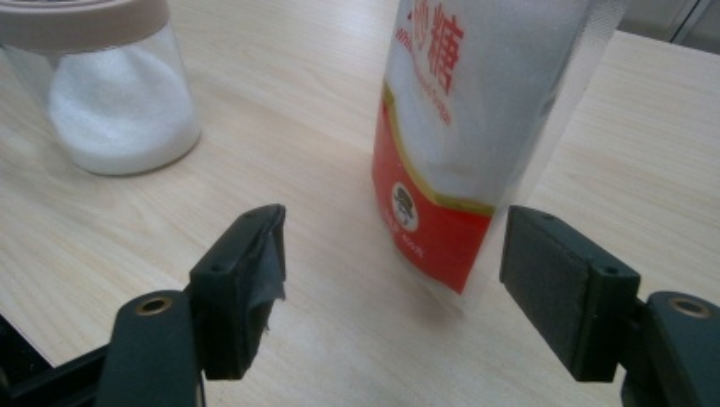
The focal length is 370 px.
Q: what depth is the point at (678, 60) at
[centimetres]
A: 36.2 centimetres
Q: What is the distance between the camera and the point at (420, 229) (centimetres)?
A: 15.9 centimetres
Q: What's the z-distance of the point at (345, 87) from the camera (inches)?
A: 12.0 inches
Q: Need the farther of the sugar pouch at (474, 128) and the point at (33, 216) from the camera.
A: the point at (33, 216)
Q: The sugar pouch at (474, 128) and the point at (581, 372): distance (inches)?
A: 2.9 inches
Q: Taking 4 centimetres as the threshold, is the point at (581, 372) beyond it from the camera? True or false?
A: true
